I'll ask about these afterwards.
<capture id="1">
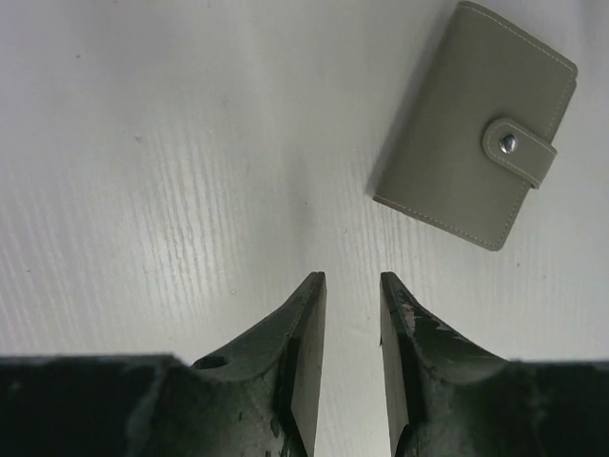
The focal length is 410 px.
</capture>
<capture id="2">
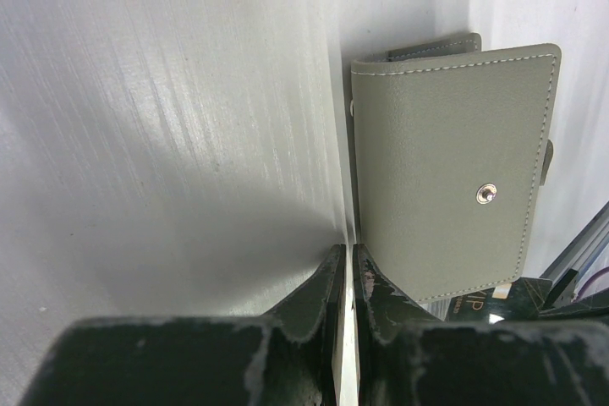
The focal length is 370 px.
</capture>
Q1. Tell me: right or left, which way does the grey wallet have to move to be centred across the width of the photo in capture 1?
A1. Left.

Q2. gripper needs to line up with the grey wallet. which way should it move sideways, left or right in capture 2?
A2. Right.

